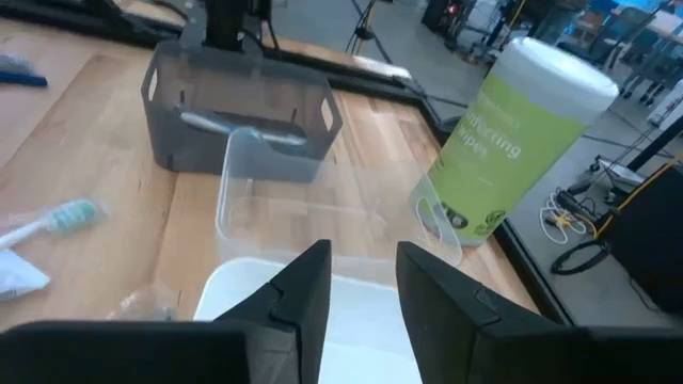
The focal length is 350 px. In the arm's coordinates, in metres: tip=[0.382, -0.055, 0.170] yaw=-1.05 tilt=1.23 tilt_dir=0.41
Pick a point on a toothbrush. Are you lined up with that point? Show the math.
Toothbrush: pixel (75, 214)
Going straight down, the gripper lands: below the image
Error right in the image: about -0.186 m
Error up in the image: about 0.133 m
Image right, in the arm's axes = (cos(yaw), sin(yaw)) = (cos(-1.05), sin(-1.05)) = (0.498, -0.867)
Image up, in the arm's axes = (-sin(yaw), cos(yaw)) = (0.867, 0.498)
Move = error right * image right + error up * image up = -0.186 * (0.498, -0.867) + 0.133 * (0.867, 0.498) = (0.023, 0.227) m
New position = tip + move = (0.382, -0.055) + (0.023, 0.227) = (0.405, 0.172) m
Length of the move = sqrt(0.023^2 + 0.227^2) = 0.228 m
Lined up (within 0.02 m)? 0.228 >= 0.02, so no
